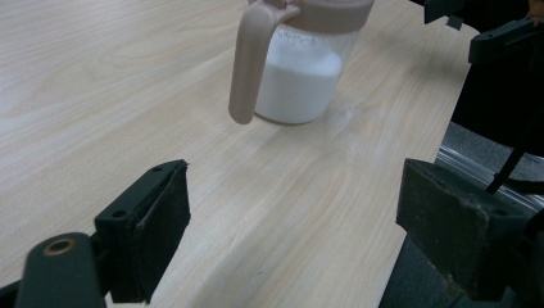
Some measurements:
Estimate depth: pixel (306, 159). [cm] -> Approximately 19.9 cm
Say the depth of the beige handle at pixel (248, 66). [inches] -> Approximately 5.8 in
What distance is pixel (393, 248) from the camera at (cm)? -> Approximately 16.7 cm
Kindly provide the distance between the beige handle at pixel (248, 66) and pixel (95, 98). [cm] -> Approximately 12.6 cm
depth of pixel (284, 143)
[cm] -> Approximately 20.6 cm
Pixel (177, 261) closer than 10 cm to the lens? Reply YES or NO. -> NO
